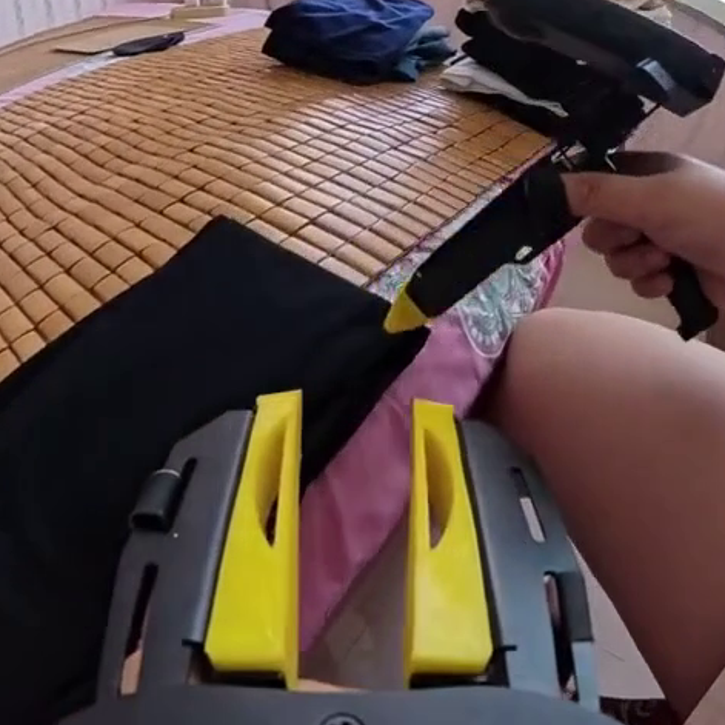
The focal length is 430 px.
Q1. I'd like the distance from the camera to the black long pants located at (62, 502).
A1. 20.8 centimeters

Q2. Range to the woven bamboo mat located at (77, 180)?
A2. 44.4 centimeters

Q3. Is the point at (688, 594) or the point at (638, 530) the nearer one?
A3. the point at (688, 594)

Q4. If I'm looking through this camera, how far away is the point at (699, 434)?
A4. 22.8 centimeters

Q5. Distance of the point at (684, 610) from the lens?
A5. 20.0 centimeters

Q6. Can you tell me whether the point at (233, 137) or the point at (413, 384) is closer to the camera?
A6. the point at (413, 384)

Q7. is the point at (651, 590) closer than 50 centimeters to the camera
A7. yes

